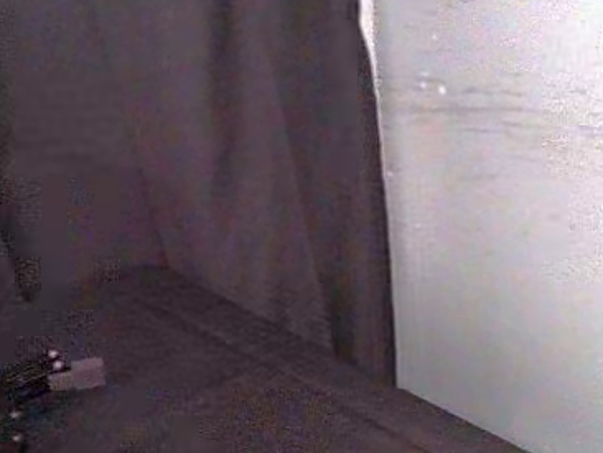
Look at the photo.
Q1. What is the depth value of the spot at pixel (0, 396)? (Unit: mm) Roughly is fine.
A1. Roughly 356 millimeters.

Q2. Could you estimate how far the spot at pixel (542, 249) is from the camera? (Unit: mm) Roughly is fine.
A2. Roughly 758 millimeters.

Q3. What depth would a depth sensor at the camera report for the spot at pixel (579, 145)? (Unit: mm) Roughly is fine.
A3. Roughly 693 millimeters.

